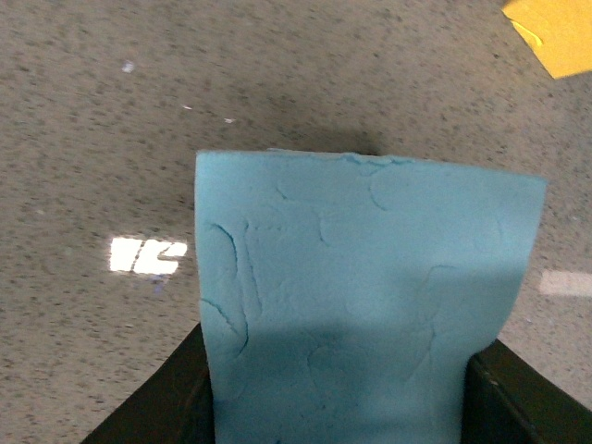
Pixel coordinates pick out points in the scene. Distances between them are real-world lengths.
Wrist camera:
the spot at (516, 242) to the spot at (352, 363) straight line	3.8 centimetres
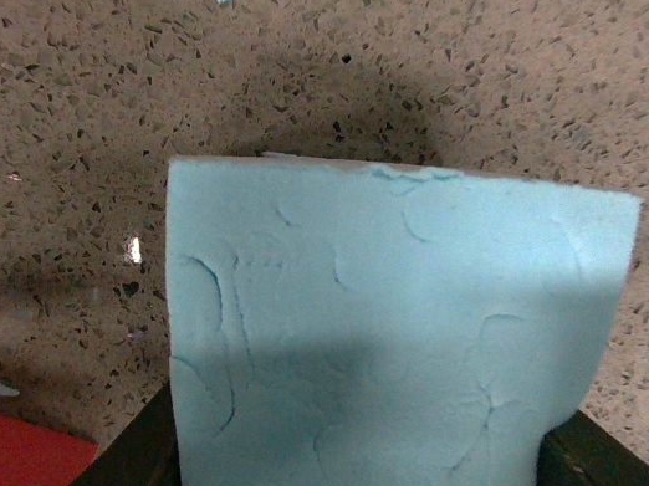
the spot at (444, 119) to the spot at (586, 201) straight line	6.2 centimetres
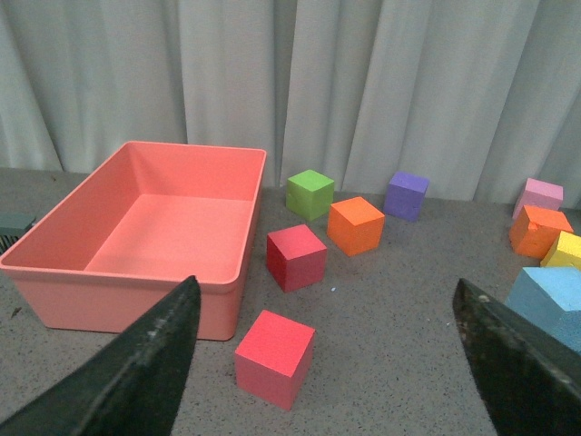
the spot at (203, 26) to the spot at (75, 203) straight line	34.8 centimetres
